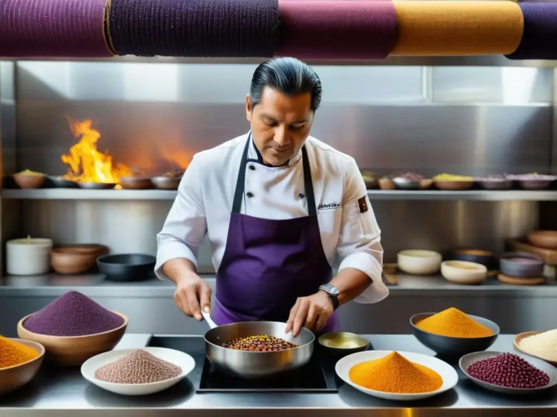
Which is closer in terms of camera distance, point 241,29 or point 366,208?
point 241,29

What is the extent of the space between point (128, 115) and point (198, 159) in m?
1.75

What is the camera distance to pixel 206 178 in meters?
2.26

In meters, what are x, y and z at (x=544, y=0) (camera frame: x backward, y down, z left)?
(-2.12, -0.81, -1.04)

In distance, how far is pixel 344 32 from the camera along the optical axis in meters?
1.55

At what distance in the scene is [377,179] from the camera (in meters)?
3.57

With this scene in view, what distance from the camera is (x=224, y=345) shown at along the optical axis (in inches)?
66.9

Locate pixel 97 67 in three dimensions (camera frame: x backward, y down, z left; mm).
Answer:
(-3785, -983, 1259)

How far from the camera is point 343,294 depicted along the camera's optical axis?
2004 mm

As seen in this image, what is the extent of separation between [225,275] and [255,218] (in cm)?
28

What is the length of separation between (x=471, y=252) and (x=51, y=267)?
2853 mm

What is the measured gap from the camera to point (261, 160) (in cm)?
223

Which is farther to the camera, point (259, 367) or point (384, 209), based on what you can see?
point (384, 209)

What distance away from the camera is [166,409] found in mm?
1412

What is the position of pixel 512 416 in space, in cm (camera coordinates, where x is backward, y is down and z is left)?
(-144, 55, -62)

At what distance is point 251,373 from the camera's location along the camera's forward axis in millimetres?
1515

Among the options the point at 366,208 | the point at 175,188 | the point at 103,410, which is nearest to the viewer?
the point at 103,410

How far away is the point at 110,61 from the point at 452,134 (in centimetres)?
240

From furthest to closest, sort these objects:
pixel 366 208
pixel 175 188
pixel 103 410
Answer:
pixel 175 188
pixel 366 208
pixel 103 410

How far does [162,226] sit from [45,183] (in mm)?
816

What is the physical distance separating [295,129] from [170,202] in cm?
217

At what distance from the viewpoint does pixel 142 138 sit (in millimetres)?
3834

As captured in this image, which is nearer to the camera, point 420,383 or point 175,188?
point 420,383
